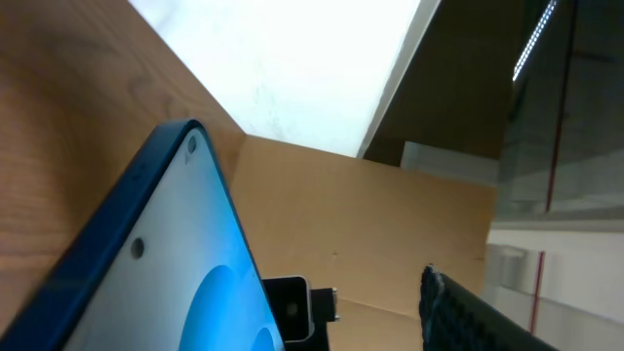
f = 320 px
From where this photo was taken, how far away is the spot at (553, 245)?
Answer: 88.3in
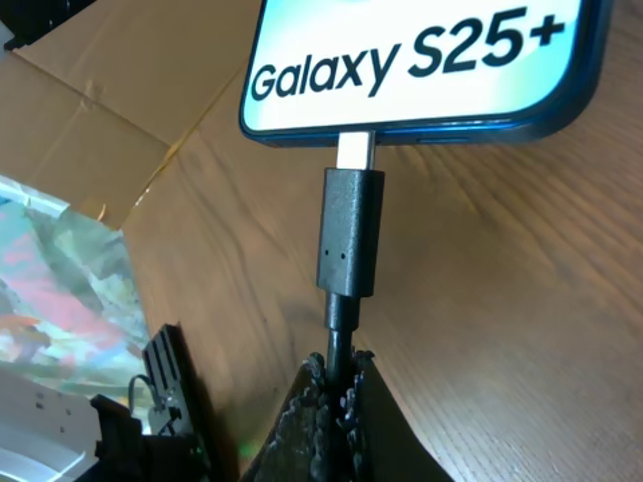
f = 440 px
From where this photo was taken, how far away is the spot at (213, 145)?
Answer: 30.3in
